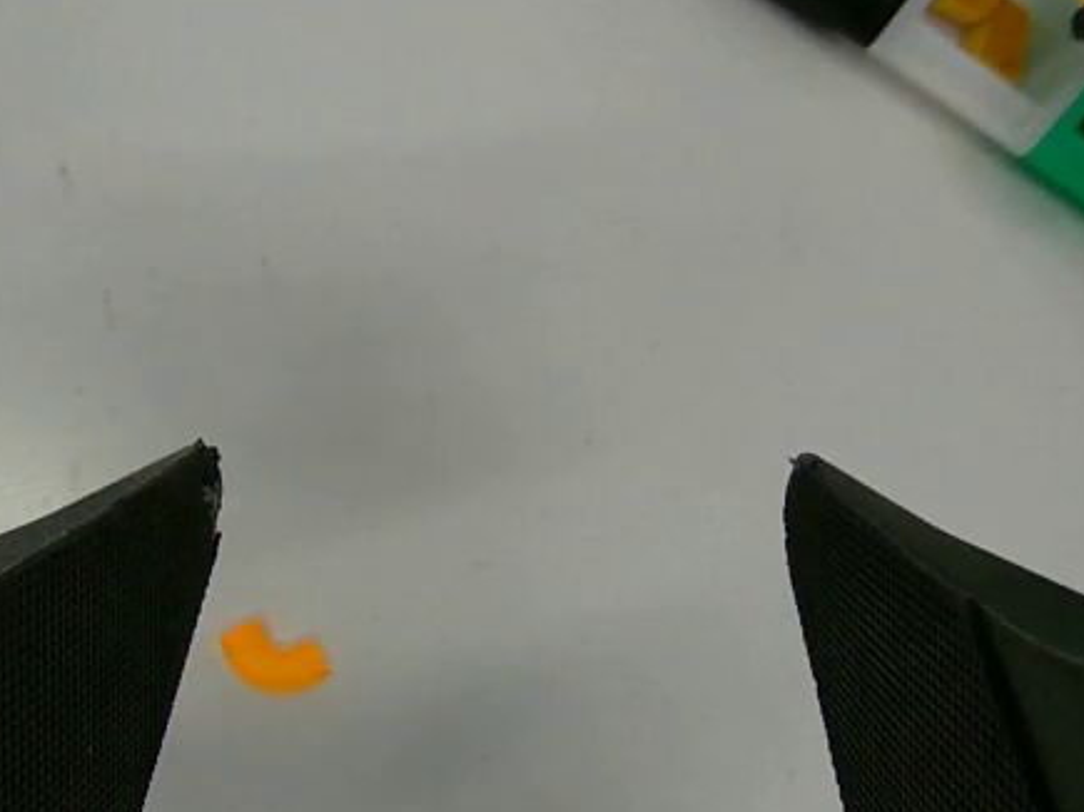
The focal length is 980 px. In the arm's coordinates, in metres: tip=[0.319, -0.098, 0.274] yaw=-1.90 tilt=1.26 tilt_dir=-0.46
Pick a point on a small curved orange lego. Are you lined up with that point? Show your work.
Small curved orange lego: pixel (272, 668)
Spot straight below the gripper: (263, 608)
Gap right in the image ≈ 0.006 m
Gap up in the image ≈ -0.022 m
Image right, in the arm's axes = (cos(yaw), sin(yaw)) = (cos(-1.90), sin(-1.90)) = (-0.323, -0.946)
Image up, in the arm's axes = (-sin(yaw), cos(yaw)) = (0.946, -0.323)
Move = gap right · image right + gap up · image up = 0.006 · (-0.323, -0.946) + (-0.022) · (0.946, -0.323) = (-0.023, 0.001) m
Target = tip + move = (0.319, -0.098) + (-0.023, 0.001) = (0.296, -0.097) m
Length of the move = √((-0.023)² + 0.001²) = 0.023 m
Lined up (within 0.02 m)? 0.023 ≥ 0.02, so no
